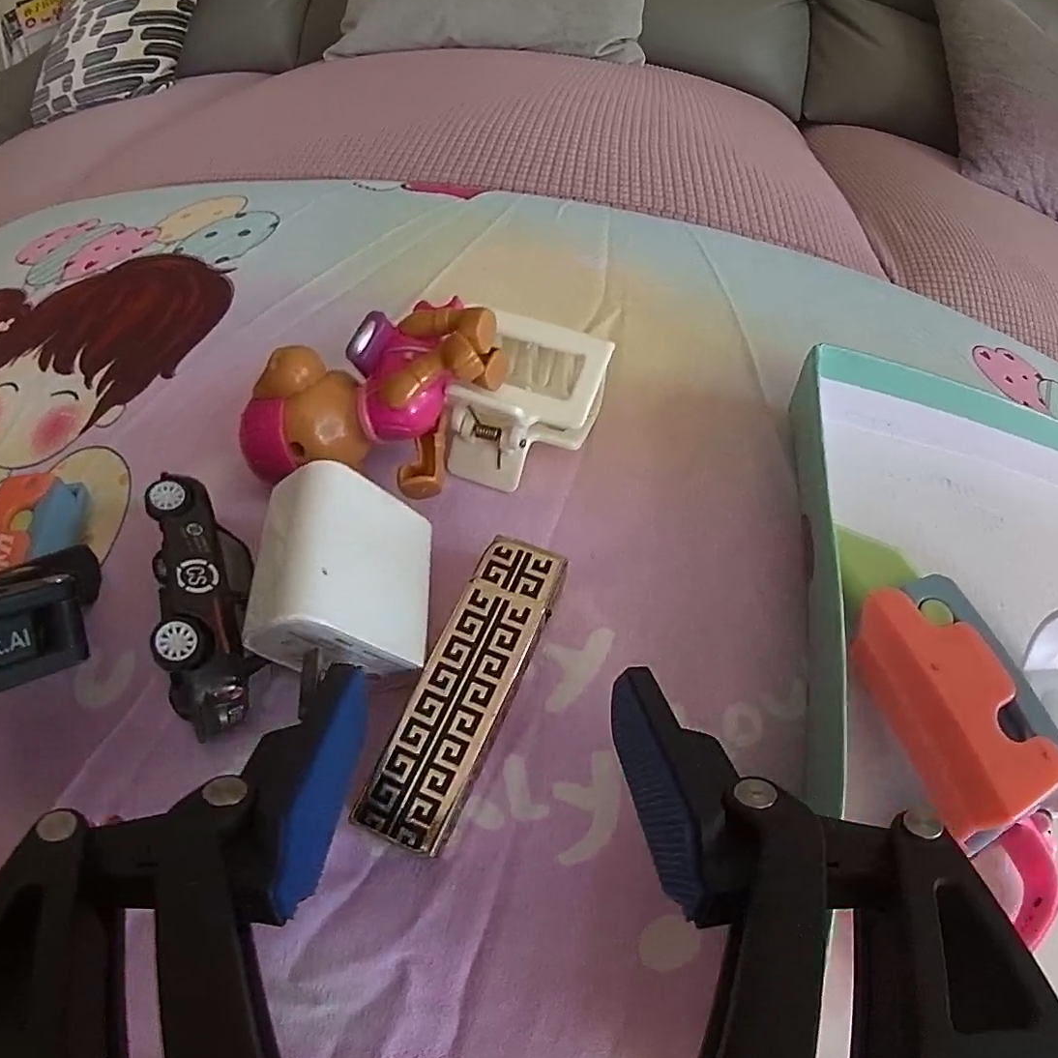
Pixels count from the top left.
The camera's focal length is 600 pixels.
Any idea how wide the gold-patterned bar at <411, 802> is? Tell me briefly. -> The gold-patterned bar at <411, 802> has a width of 2.0 cm.
I'd like the distance from the camera to the tray at <996, 496>. Use a full sentence. -> From the lens, the tray at <996, 496> is about 16.3 cm away.
What depth would a depth sensor at the camera report for the gold-patterned bar at <411, 802>? Use a full sentence. -> Measured from the camera, the gold-patterned bar at <411, 802> is 11.6 cm away.
How far would I have to move to get from the tray at <996, 496> to the gold-patterned bar at <411, 802> in a straight line? Use a full sentence. -> The gold-patterned bar at <411, 802> lies at a distance from the tray at <996, 496> of about 22.6 cm.
